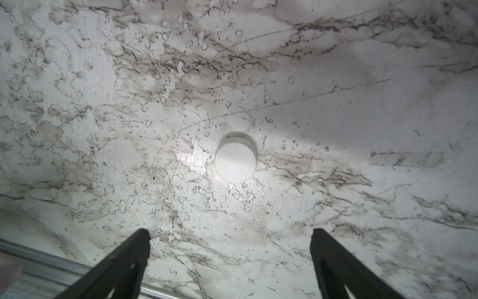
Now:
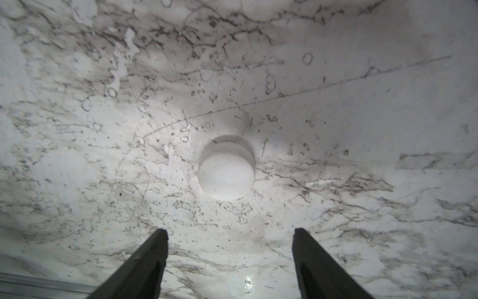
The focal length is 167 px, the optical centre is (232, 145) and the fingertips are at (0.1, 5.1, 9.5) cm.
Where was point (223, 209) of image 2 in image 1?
[232, 196]
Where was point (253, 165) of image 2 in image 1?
[256, 156]
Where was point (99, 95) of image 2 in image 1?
[154, 101]
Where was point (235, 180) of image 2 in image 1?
[242, 165]
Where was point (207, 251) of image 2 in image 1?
[216, 240]
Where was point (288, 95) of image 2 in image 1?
[280, 104]
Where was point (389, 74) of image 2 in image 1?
[349, 91]
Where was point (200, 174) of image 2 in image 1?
[215, 162]
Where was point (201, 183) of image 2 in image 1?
[215, 169]
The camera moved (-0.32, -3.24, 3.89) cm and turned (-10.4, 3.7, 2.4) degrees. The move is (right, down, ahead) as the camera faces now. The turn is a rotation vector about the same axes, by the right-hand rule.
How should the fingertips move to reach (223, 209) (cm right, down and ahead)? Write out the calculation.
In image 1: (232, 196)
Lens distortion: small
Without the rotation = (232, 196) rotated by (10.4, -3.7, -2.4) degrees = (223, 165)
Shift in y = 165 - 209 = -44 px
Pixels from centre = 165 - 145 = 20 px
Depth = (focal length · move down - pixels from centre · move ahead) / shift = (167 · (-3.24) - 20 · 3.89) / (-44) = (-541.08 - 77.8) / (-44) = -618.88 / (-44) = 14.1 cm
Right of the camera ≈ -0.7 cm
Down from the camera ≈ 5.1 cm
Offset = (right, down, depth) - fingertips = (-0.7, 5.1, 14.1) - (0.1, 5.1, 9.5) = (-0.8, 0.0, 4.6) cm
Between the fingers? no
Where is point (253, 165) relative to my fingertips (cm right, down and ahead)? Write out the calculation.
In image 1: (256, 156)
Lens distortion: small
Without the rotation = (256, 156) rotated by (10.4, -3.7, -2.4) degrees = (245, 125)
Shift in y = 125 - 165 = -40 px
Pixels from centre = 125 - 145 = -20 px
Depth = (focal length · move down - pixels from centre · move ahead) / shift = (167 · (-3.24) - (-20) · 3.89) / (-40) = (-541.08 - (-77.8)) / (-40) = -463.28 / (-40) = 11.6 cm
Right of the camera = (x - centre x) · depth / focal length = (253 - 232) · 11.6 / 167 = 1.5 cm
Down from the camera = (y - centre y) · depth / focal length = (165 - 145) · 11.6 / 167 = 1.4 cm
Offset = (right, down, depth) - fingertips = (1.5, 1.4, 11.6) - (0.1, 5.1, 9.5) = (1.4, -3.7, 2.1) cm
Between the fingers? no
